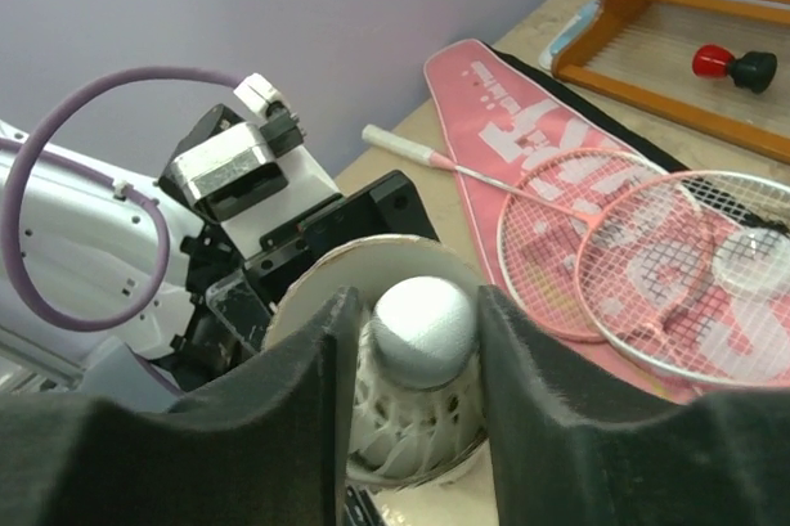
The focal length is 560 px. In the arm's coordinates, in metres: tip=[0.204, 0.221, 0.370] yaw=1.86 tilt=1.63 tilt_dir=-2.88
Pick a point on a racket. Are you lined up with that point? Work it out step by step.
Racket: at (708, 299)
Spot straight below the gripper: below the image
Gap right in the image ≈ 0.100 m
Gap up in the image ≈ 0.190 m
Image right, in the arm's axes = (cos(yaw), sin(yaw)) = (cos(1.86), sin(1.86)) = (-0.285, 0.958)
Image up, in the arm's axes = (-sin(yaw), cos(yaw)) = (-0.958, -0.285)
Move = gap right × image right + gap up × image up = 0.100 × (-0.285, 0.958) + 0.190 × (-0.958, -0.285) = (-0.211, 0.042) m
Goal = tip + move = (0.204, 0.221) + (-0.211, 0.042) = (-0.007, 0.263) m
Length of the move = √((-0.211)² + 0.042²) = 0.215 m
Lined up (within 0.02 m)? 0.215 ≥ 0.02, so no
